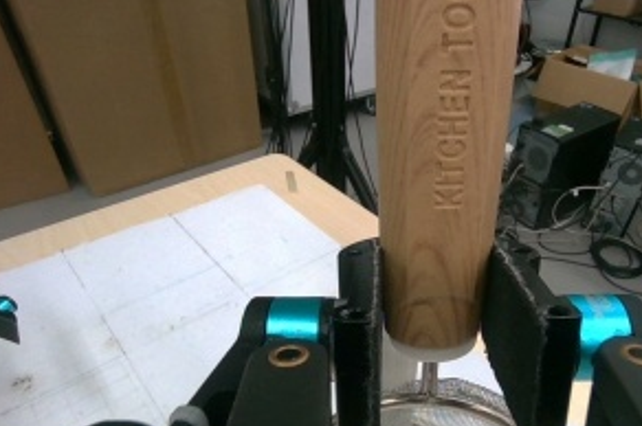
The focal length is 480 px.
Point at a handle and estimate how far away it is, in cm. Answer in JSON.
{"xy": [447, 36], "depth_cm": 7.9}
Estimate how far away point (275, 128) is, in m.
1.654
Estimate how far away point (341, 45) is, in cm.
133.2
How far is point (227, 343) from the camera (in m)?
0.457
